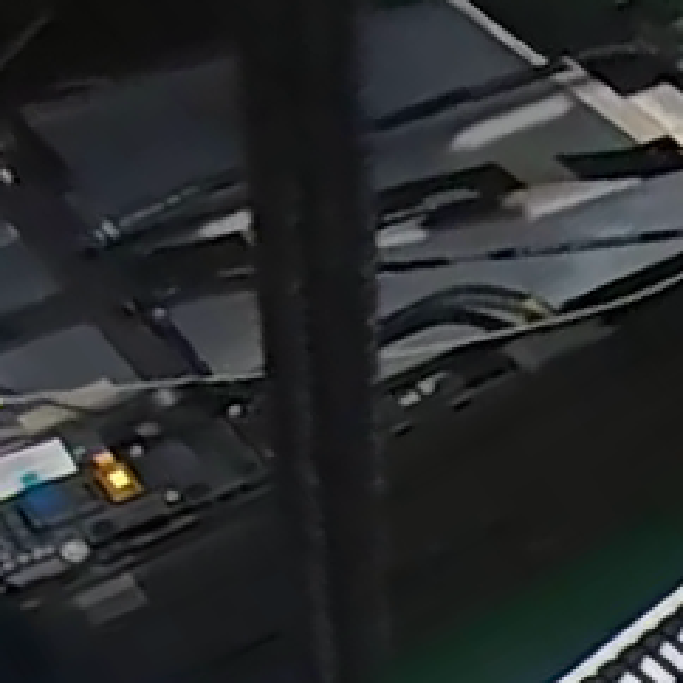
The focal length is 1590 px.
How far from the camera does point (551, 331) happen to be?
33.6 cm

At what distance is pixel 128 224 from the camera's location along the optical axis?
36.5 centimetres

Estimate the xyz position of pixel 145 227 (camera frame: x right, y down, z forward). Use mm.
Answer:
(-44, -25, 365)

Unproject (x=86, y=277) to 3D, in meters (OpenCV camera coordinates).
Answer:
(-0.055, -0.013, 0.353)

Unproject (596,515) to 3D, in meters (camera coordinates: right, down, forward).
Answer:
(0.062, 0.042, 0.383)

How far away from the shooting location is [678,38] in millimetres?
432

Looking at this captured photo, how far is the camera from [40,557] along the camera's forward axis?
0.292m

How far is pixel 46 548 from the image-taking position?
0.963 feet

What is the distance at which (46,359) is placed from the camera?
33.1 centimetres

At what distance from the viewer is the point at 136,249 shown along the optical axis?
0.359 m

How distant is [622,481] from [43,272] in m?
0.145

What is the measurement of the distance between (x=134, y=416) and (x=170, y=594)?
39 mm

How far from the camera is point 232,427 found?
315mm

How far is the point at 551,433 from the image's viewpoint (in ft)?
1.149

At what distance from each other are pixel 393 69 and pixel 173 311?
0.336 ft
